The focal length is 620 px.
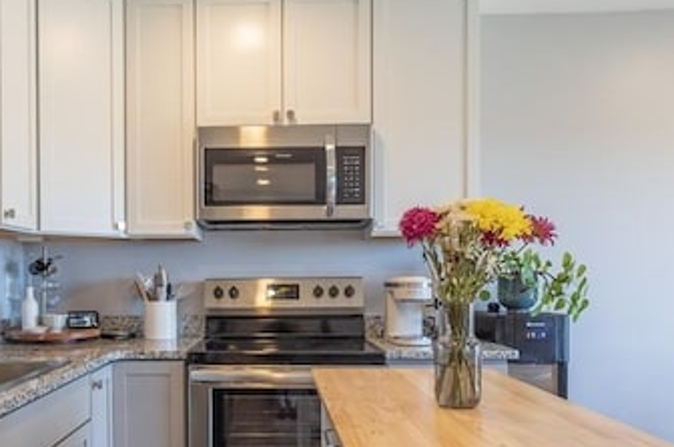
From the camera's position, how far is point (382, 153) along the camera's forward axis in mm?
2825

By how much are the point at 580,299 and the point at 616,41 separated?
128cm

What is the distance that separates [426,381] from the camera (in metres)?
1.67

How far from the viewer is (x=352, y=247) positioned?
309cm

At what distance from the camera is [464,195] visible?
2.84 m

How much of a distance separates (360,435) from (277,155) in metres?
1.79

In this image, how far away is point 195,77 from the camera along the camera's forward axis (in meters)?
2.79

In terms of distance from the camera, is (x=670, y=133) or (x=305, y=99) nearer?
(x=305, y=99)

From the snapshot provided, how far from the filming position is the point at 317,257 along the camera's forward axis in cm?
307

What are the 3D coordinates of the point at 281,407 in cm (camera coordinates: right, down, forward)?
(-21, 70, 230)

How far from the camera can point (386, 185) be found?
111 inches

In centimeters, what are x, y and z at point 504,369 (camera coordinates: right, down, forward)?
(64, 58, 249)

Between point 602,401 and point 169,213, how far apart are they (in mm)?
2309

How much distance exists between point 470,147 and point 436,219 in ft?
5.20

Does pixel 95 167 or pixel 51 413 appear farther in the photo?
pixel 95 167

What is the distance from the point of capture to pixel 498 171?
10.7ft

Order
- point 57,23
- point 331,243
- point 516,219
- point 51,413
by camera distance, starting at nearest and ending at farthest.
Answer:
point 516,219 → point 51,413 → point 57,23 → point 331,243

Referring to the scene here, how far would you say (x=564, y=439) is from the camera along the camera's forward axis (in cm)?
109

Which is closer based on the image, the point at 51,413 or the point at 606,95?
the point at 51,413

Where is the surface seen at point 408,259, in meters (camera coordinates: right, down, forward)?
(0.33, 0.19, 3.14)

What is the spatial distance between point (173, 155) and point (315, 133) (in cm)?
64

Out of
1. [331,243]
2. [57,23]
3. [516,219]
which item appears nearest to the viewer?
[516,219]

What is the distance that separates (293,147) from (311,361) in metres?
0.93
